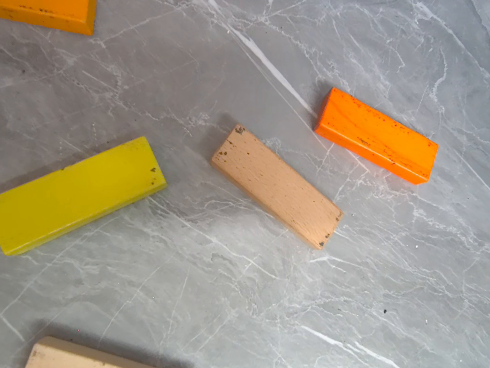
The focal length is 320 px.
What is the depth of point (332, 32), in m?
0.24
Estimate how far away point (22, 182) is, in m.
0.18
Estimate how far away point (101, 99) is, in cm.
19.6
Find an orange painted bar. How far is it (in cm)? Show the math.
Location: (353, 124)
Edges: (323, 109), (432, 165)
Apparent span = √((432 − 323)² + (165 − 109)²) = 123 px
Real span ≈ 8.9 cm
Depth = focal length × real span ÷ apparent span = 320 × 8.9 ÷ 123 = 23.2 cm
